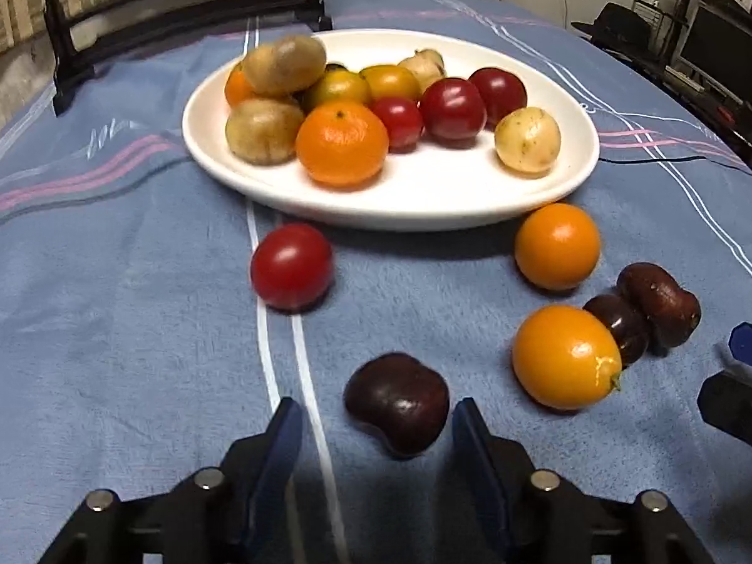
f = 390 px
**Question:** What's the actual width across the dark red plum?
**Answer:** 3.1 centimetres

